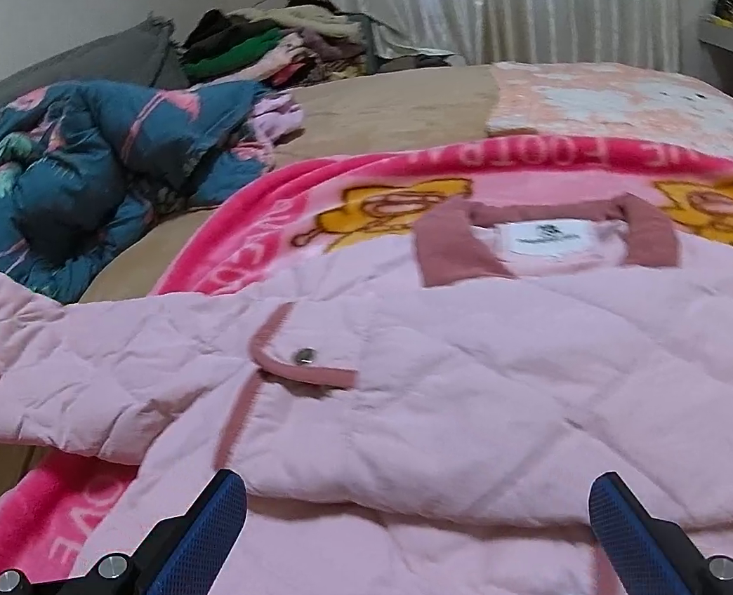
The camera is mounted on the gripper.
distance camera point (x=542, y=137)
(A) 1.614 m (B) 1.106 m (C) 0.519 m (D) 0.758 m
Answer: C
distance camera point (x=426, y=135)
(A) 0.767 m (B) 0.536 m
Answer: A
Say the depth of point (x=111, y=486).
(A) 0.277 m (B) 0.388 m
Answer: A
